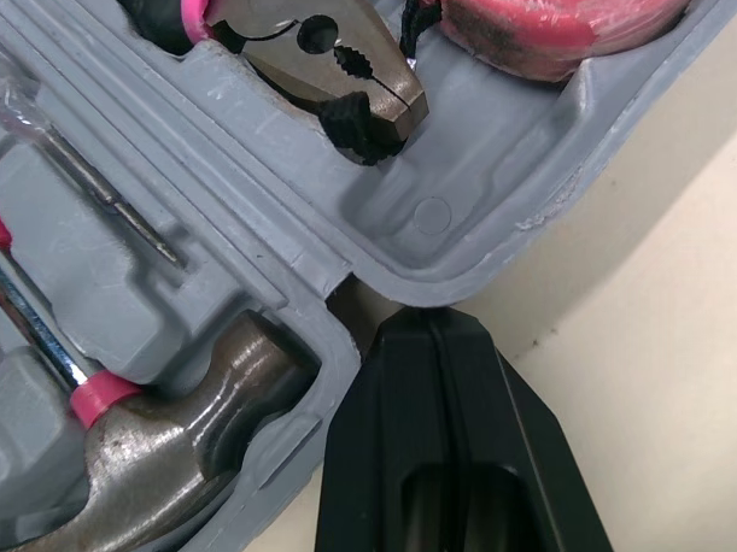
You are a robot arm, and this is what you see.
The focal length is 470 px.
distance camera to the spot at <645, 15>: 8.3 centimetres.
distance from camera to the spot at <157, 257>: 10.2 centimetres.
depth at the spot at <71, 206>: 10.6 centimetres.
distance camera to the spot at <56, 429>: 9.6 centimetres.
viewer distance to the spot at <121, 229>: 10.3 centimetres.
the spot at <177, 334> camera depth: 9.6 centimetres.
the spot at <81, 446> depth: 9.9 centimetres.
